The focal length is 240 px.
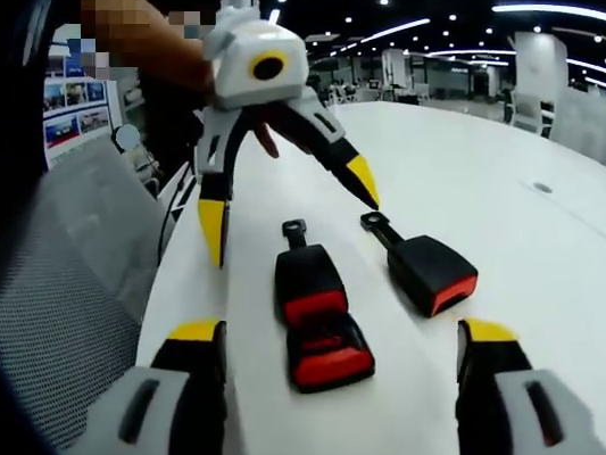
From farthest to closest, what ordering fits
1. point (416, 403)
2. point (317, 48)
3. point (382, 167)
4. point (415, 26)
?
point (317, 48) > point (415, 26) > point (382, 167) > point (416, 403)

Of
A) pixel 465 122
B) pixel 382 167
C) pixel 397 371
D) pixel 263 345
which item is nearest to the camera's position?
pixel 397 371

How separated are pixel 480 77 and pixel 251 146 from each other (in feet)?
20.606

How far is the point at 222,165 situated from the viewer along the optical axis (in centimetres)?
17.7

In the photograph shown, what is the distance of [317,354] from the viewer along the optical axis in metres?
0.122

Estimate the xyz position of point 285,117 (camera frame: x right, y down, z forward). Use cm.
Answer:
(-1.7, -9.8, 20.1)

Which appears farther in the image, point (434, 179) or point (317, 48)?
point (317, 48)

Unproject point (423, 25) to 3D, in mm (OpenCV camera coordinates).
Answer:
(2770, -4975, 3749)

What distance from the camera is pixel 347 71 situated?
5.425 metres

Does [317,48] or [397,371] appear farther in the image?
[317,48]

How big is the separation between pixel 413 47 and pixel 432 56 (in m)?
0.562

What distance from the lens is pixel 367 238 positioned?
24.9cm

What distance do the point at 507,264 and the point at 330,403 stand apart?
0.202m

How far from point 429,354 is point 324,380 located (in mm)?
74

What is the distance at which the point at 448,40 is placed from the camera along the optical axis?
3.771 metres

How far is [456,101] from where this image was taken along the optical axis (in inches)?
168.96

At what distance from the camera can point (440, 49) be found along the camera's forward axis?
159.47 inches

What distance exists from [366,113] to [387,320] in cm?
110.4

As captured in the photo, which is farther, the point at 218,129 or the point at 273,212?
the point at 273,212

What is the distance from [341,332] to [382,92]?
5738 mm

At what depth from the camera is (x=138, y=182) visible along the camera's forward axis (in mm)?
316

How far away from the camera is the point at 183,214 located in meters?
0.383

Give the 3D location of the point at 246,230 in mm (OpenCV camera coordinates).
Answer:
(-73, 4, 303)
